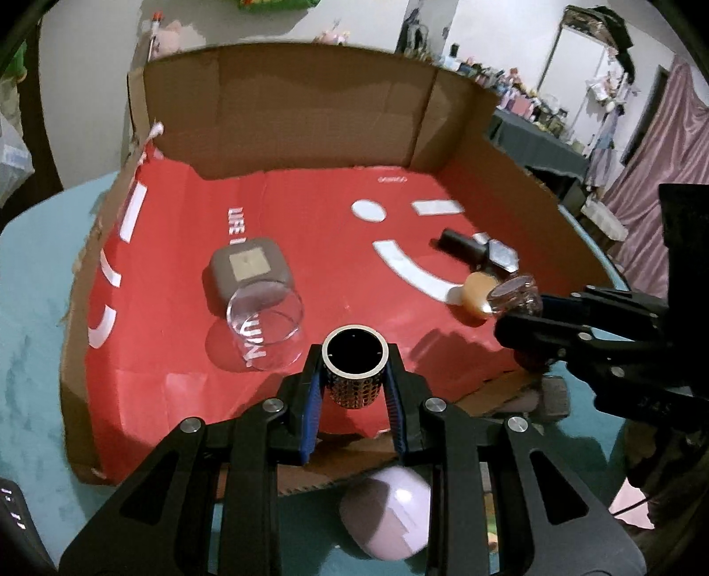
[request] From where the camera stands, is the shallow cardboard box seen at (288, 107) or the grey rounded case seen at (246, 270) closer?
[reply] grey rounded case
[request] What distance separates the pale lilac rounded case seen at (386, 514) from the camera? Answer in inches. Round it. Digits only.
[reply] 3
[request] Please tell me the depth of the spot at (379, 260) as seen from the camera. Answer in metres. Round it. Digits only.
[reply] 0.21
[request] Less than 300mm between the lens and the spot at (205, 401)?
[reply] Yes
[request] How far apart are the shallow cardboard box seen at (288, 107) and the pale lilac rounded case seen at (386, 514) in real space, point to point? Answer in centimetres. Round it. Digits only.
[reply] 30
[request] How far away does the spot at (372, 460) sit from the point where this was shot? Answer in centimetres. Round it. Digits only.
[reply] 9
